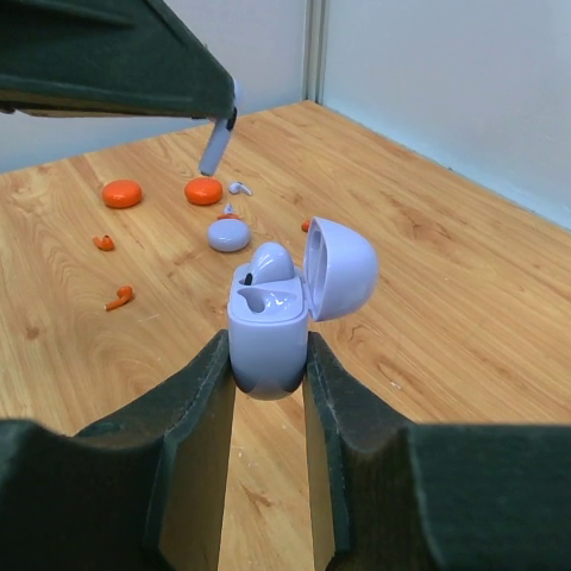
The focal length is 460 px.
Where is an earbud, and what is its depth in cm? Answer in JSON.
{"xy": [271, 264], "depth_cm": 13.2}
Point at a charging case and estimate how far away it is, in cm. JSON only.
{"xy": [334, 282], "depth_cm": 10.9}
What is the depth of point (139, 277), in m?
0.488
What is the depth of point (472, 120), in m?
0.667
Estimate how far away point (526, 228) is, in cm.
58.1
